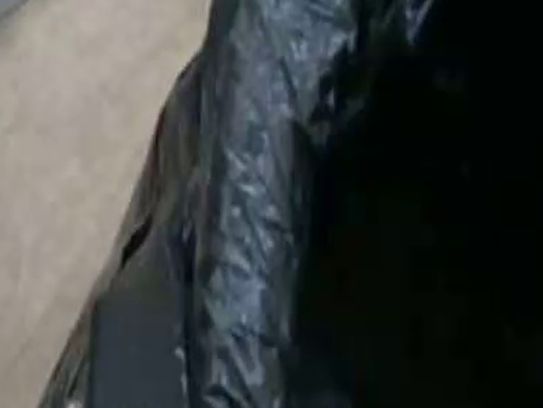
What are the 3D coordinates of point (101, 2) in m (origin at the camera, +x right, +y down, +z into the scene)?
(-0.162, -0.146, 0.651)

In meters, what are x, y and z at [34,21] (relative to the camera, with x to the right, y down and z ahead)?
(-0.217, -0.128, 0.614)

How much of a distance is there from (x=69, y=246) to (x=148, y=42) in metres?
0.191

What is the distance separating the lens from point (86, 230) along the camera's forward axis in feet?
1.733

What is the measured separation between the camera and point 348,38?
128 mm

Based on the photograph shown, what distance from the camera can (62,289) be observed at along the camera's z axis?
19.60 inches

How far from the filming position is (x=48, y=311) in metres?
0.486

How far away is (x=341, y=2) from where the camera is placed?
0.128m

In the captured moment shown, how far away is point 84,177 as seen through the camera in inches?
21.70

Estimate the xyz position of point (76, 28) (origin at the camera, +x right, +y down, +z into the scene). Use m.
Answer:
(-0.180, -0.123, 0.624)

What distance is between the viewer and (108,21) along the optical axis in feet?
2.106

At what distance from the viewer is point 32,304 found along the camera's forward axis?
48.4cm

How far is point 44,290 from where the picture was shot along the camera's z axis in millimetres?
492
